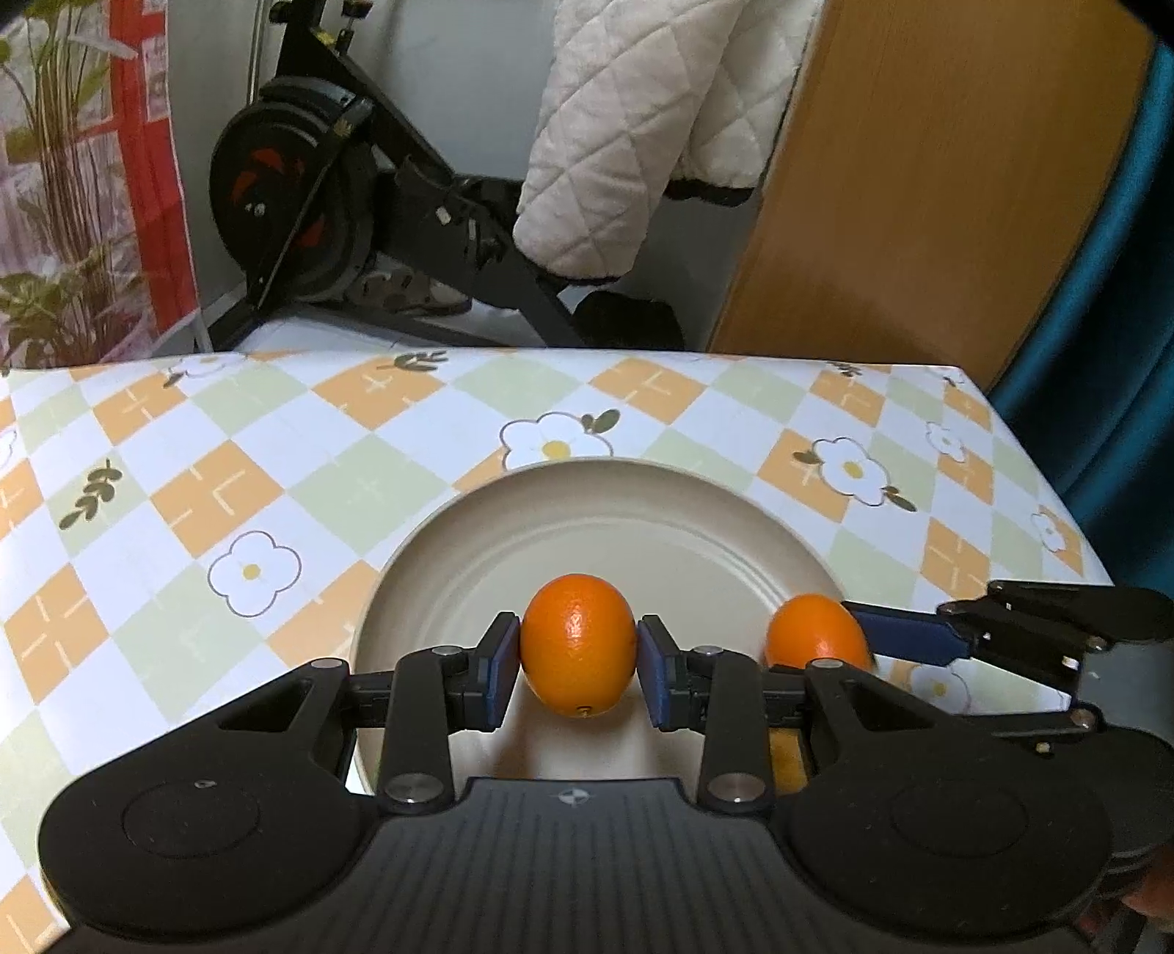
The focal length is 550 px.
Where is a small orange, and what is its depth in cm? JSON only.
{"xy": [577, 641], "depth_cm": 13.8}
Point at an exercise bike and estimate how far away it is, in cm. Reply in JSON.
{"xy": [323, 177], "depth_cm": 80.0}
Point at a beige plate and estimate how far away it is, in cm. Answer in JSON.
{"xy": [690, 555], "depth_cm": 23.4}
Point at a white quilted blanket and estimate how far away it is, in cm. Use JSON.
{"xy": [658, 91], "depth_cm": 45.9}
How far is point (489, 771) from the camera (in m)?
0.168
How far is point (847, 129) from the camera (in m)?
0.351
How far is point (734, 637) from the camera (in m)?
0.214
